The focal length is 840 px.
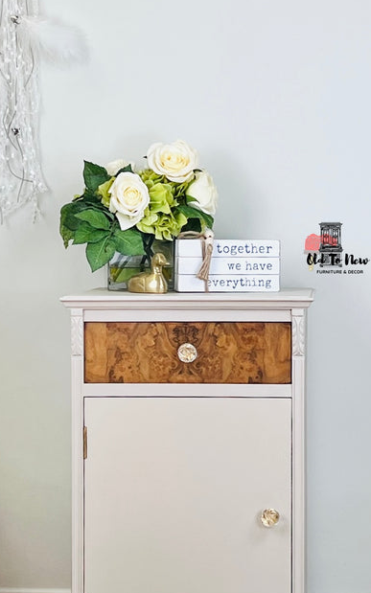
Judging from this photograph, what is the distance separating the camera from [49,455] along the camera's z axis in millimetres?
2312

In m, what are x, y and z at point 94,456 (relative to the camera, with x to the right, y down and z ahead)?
(-0.20, 0.35, 1.84)

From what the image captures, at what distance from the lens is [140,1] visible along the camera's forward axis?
227 centimetres

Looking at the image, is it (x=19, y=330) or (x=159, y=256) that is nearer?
(x=159, y=256)

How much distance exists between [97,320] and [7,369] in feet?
1.97

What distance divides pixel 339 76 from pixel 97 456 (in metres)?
1.18

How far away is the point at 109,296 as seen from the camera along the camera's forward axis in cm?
182

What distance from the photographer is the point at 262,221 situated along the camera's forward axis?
2257 mm

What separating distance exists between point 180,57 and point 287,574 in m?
1.34

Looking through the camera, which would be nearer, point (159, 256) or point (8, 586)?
point (159, 256)

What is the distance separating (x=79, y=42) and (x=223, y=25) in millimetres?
389

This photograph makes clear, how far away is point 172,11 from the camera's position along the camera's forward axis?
226 cm

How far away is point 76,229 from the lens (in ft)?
6.57

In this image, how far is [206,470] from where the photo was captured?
1.84 m

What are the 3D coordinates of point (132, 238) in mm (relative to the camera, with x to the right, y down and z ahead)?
(-120, -133, 1915)

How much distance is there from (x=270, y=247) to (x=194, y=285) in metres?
0.20

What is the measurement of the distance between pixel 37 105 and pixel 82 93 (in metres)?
0.13

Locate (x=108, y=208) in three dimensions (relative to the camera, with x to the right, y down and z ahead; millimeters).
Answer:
(-177, -204, 1948)

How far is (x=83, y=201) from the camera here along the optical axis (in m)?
1.99

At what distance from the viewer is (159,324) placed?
5.96 ft
